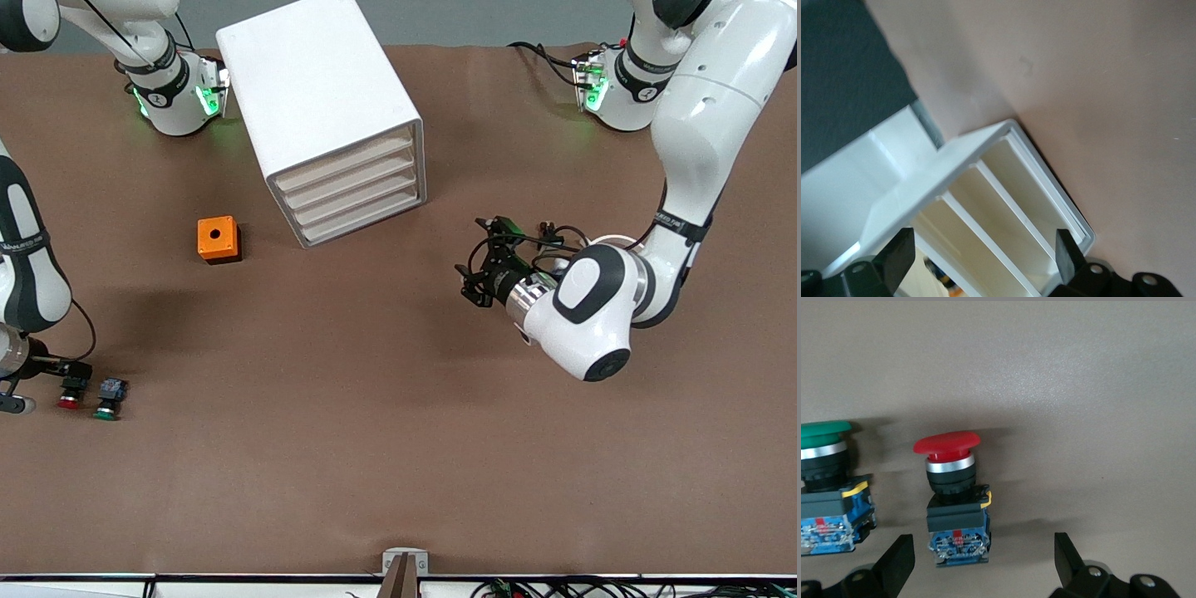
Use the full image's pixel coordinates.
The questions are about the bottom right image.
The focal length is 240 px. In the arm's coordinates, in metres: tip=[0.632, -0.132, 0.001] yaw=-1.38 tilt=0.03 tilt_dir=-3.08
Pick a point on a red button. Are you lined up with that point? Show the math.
Red button: pixel (951, 499)
Going straight down, the gripper lands at: (984, 537)
Error right in the image: about -0.018 m
Error up in the image: about 0.032 m
Image right, in the arm's axes = (cos(yaw), sin(yaw)) = (cos(-1.38), sin(-1.38)) = (0.190, -0.982)
Image up, in the arm's axes = (-sin(yaw), cos(yaw)) = (0.982, 0.190)
Move = error right * image right + error up * image up = -0.018 * (0.190, -0.982) + 0.032 * (0.982, 0.190) = (0.028, 0.024) m
Goal = tip + move = (0.632, -0.132) + (0.028, 0.024) = (0.660, -0.108) m
Length of the move = sqrt(0.028^2 + 0.024^2) = 0.037 m
Lined up (within 0.02 m)? 0.037 >= 0.02, so no
